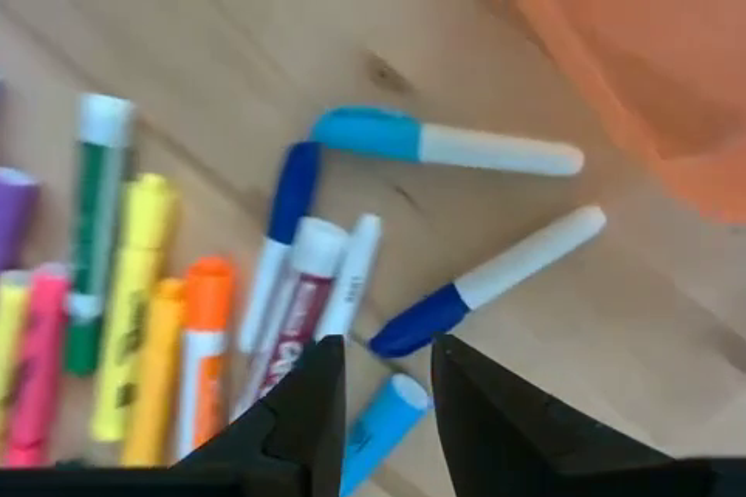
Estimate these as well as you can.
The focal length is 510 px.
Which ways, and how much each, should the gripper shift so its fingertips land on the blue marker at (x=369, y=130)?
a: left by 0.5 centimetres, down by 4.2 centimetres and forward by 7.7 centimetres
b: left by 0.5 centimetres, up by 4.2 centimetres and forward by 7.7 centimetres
b: left by 0.5 centimetres, up by 4.2 centimetres and forward by 7.7 centimetres
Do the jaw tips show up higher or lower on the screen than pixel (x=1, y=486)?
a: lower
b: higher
b: higher
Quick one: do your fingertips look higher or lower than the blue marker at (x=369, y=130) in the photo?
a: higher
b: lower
b: lower
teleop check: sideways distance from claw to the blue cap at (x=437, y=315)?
Right by 1.9 centimetres.
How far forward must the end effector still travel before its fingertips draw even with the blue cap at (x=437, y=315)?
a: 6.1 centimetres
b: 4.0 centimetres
a: 6.1 centimetres
